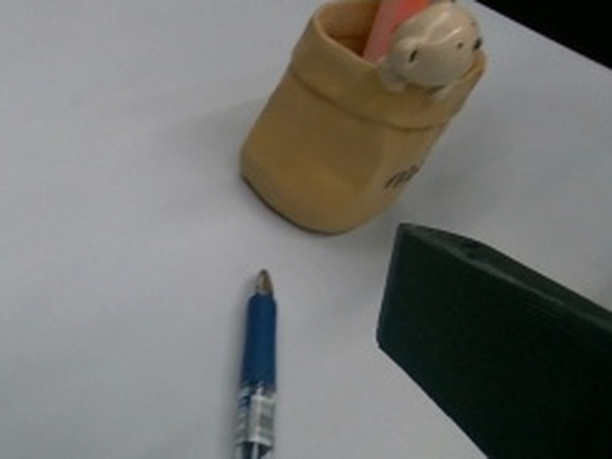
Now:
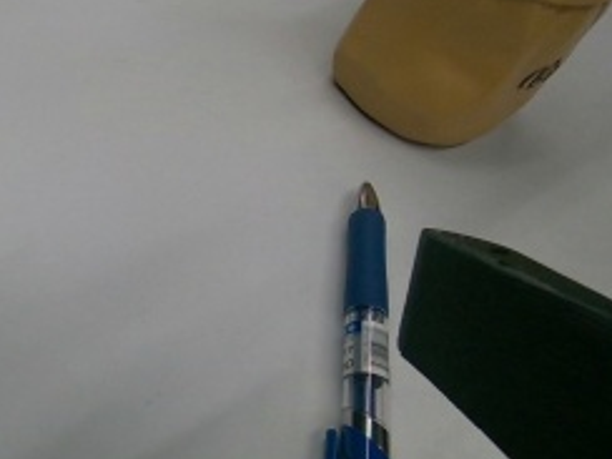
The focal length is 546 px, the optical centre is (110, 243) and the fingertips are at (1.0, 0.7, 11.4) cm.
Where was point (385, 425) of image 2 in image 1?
out of view
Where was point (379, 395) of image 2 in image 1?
out of view
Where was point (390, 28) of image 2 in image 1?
[280, 138]
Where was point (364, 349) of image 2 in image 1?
[252, 421]
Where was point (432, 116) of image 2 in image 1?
[320, 209]
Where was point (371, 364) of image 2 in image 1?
[258, 434]
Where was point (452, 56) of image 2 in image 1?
[329, 162]
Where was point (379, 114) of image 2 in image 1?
[279, 205]
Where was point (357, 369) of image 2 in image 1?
[246, 439]
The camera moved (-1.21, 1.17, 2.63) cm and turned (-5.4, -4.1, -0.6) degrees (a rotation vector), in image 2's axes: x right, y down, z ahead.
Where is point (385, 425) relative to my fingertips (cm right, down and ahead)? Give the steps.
Match in image 1: out of view, so can't triangulate
Depth by eye ≈ 13.7 cm
Right of the camera = (x − centre x) × depth / focal length = (385 − 110) × 13.7 / 546 = 6.9 cm
Down from the camera = (y − centre y) × depth / focal length = (425 − 243) × 13.7 / 546 = 4.6 cm
From the fingertips = (right, down, depth) − fingertips = (6.9, 4.6, 13.7) − (1.0, 0.7, 11.4) = (5.9, 3.9, 2.3) cm
If I closed now, would that point be between the fingertips? no
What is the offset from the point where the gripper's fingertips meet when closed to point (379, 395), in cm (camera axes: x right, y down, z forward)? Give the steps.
Match in image 1: out of view, so can't triangulate
Depth by eye ≈ 14.1 cm
Right of the camera = (x − centre x) × depth / focal length = (379 − 110) × 14.1 / 546 = 6.9 cm
Down from the camera = (y − centre y) × depth / focal length = (395 − 243) × 14.1 / 546 = 3.9 cm
From the fingertips = (right, down, depth) − fingertips = (6.9, 3.9, 14.1) − (1.0, 0.7, 11.4) = (5.9, 3.2, 2.7) cm
If I closed now, would that point be between the fingertips? no
